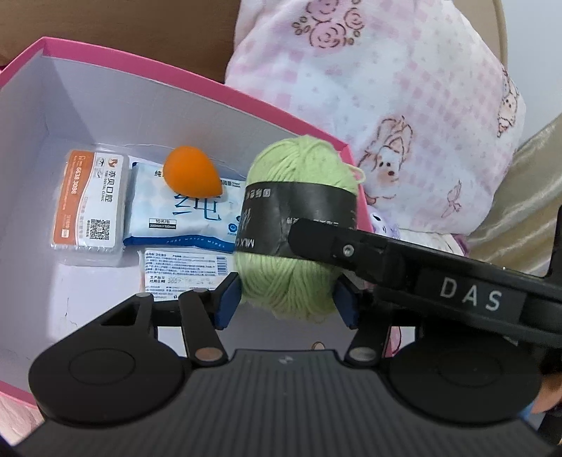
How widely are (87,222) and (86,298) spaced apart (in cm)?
5.8

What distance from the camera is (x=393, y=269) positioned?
7.7cm

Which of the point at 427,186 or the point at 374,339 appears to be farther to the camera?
the point at 427,186

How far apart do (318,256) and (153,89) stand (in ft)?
0.539

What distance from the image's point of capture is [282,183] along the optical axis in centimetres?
14.2

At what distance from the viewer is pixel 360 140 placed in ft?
0.907

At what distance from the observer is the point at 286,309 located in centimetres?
13.5

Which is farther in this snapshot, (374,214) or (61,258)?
(374,214)

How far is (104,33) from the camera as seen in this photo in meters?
0.178

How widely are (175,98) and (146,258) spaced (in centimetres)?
12.1

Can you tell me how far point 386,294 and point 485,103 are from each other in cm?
45.3

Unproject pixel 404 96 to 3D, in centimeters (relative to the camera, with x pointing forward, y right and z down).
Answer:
(28.2, 15.2, -15.3)

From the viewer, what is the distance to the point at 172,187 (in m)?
0.198

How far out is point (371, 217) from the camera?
0.321m

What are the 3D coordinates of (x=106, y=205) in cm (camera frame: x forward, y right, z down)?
(15.8, -12.8, -0.8)

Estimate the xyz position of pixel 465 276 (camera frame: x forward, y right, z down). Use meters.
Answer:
(0.060, 0.051, 0.017)

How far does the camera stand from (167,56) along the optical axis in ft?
0.772

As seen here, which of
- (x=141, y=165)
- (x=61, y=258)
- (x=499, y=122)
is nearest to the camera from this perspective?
(x=61, y=258)

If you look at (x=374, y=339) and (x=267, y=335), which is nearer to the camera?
(x=374, y=339)

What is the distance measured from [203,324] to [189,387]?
0.097 ft

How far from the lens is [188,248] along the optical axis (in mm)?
197

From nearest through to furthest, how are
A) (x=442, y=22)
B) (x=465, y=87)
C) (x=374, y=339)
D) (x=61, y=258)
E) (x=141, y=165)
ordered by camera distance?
(x=374, y=339), (x=61, y=258), (x=141, y=165), (x=442, y=22), (x=465, y=87)
